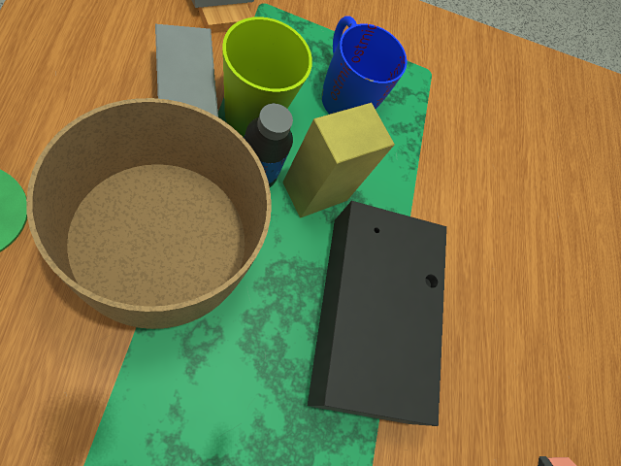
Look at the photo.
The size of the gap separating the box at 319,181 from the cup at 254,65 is 4 centimetres.
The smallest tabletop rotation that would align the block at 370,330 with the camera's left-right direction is 81 degrees.
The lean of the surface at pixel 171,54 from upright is 90 degrees.
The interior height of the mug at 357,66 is 8 centimetres.
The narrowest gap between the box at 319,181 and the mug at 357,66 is 6 centimetres.
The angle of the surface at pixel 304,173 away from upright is 0 degrees.
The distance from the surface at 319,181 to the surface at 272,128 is 6 centimetres.
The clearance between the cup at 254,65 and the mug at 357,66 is 4 centimetres.
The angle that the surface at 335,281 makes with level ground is 90 degrees.
